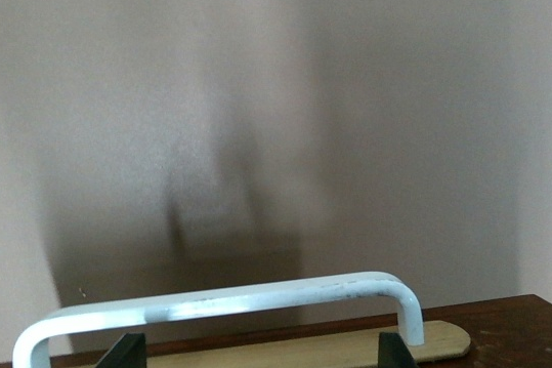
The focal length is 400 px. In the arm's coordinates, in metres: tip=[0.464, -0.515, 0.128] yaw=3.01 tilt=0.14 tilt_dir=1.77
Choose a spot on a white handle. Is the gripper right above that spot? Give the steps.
White handle: at (32, 364)
Where the gripper would land: (266, 238)
Error right in the image ≈ -0.098 m
Error up in the image ≈ -0.007 m
Image right, in the arm's axes = (cos(yaw), sin(yaw)) = (cos(3.01), sin(3.01)) = (-0.991, 0.131)
Image up, in the arm's axes = (-sin(yaw), cos(yaw)) = (-0.131, -0.991)
Move = error right × image right + error up × image up = -0.098 × (-0.991, 0.131) + (-0.007) × (-0.131, -0.991) = (0.098, -0.006) m
New position = tip + move = (0.464, -0.515) + (0.098, -0.006) = (0.562, -0.521) m
Length of the move = √(0.098² + (-0.006)²) = 0.098 m
Lined up (within 0.02 m)? 0.098 ≥ 0.02, so no
